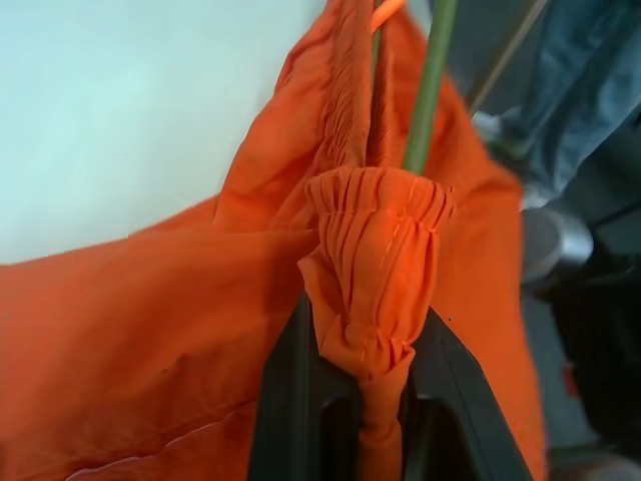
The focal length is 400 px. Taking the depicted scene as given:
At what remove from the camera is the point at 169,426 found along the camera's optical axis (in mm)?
91

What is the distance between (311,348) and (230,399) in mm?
38

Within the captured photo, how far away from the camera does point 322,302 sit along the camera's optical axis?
6.9cm

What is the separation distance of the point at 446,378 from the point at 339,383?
17 millimetres

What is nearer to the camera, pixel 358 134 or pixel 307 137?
pixel 358 134

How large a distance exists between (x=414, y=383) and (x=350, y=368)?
10 millimetres

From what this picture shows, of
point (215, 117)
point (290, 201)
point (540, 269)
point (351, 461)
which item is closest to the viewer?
point (351, 461)

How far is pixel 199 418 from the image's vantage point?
3.62 inches

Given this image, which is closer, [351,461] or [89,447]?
[351,461]

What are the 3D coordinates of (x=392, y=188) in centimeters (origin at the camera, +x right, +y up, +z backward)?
(1.2, 0.9, -6.7)

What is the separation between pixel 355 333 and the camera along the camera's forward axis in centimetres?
6.3

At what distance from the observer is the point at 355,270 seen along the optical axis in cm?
6.5

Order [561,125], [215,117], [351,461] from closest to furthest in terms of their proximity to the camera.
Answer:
[351,461] → [215,117] → [561,125]

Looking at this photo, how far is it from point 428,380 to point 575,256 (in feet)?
1.21

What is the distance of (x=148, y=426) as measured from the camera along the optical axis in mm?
90

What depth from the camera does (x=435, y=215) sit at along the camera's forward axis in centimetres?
7.0

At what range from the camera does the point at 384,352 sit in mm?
61

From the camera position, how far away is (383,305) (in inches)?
2.49

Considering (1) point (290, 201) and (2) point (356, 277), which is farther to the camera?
(1) point (290, 201)

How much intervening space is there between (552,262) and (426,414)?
351 millimetres

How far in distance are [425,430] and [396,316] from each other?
18mm

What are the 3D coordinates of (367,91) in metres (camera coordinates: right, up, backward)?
(0.013, 0.042, -0.110)

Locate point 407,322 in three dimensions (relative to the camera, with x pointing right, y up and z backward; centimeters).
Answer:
(1.4, -1.3, -6.4)
